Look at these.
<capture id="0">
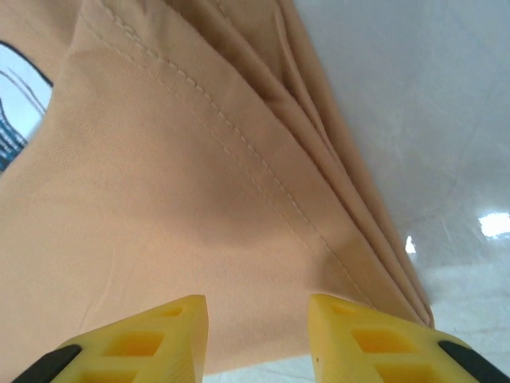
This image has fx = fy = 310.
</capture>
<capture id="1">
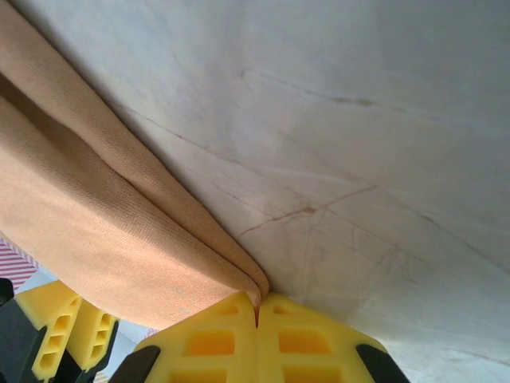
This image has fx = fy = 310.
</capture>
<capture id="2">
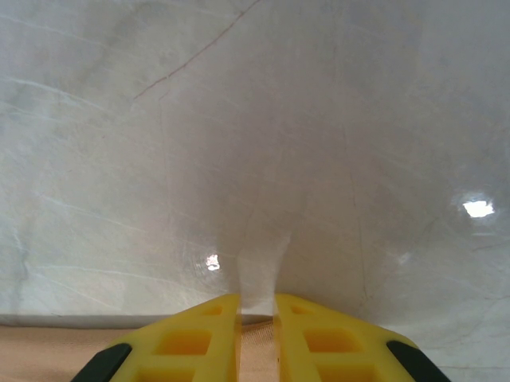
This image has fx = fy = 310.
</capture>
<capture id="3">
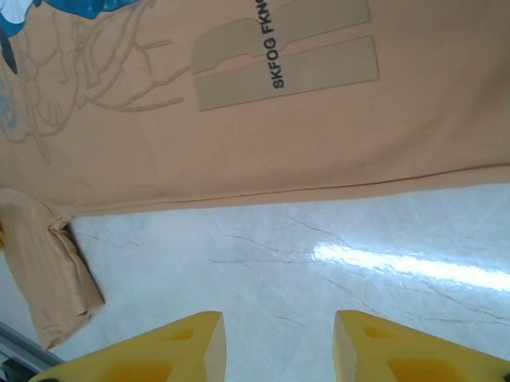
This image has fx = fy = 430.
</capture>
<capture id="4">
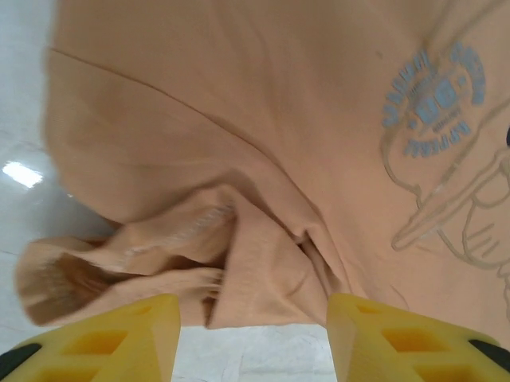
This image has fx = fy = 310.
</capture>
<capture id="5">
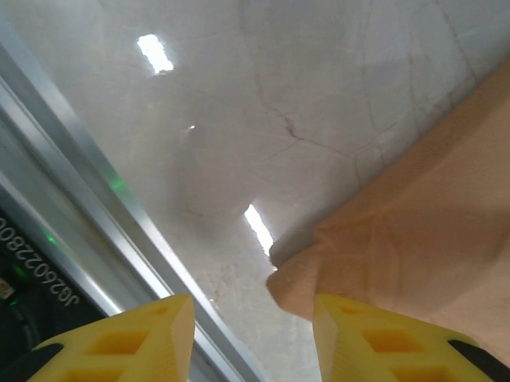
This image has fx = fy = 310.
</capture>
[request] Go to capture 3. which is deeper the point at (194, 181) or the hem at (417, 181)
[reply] The point at (194, 181).
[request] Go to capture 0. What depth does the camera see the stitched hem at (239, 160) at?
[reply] Around 9.2 centimeters.
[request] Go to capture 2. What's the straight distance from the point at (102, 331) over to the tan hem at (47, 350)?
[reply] Around 3.0 centimeters.
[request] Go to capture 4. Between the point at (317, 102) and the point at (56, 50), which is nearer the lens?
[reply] The point at (56, 50).
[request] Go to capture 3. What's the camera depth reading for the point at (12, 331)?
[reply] Around 51.4 centimeters.
